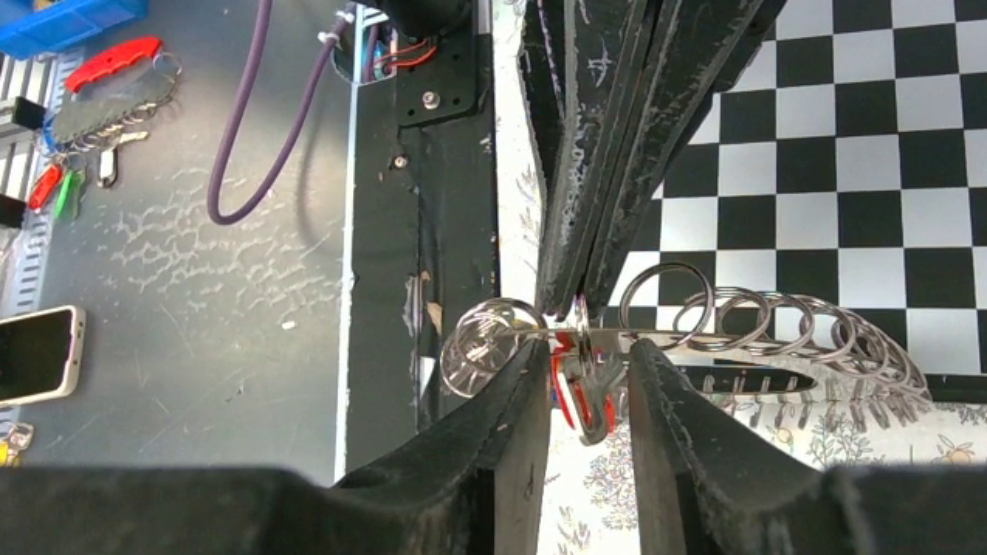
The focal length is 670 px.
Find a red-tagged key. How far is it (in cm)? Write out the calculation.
Position in the image: (53, 174)
Endpoints: (31, 209), (58, 166)
Apparent span = √((58 − 31)² + (209 − 166)²) = 51 px
True span ≈ 5.0 cm
Depth = focal length × true span / apparent span = 670 × 5.0 / 51 = 65.7 cm
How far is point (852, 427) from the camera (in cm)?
38.4
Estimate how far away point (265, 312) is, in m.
0.530
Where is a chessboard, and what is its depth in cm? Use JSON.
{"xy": [907, 177], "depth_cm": 39.1}
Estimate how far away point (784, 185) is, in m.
0.412
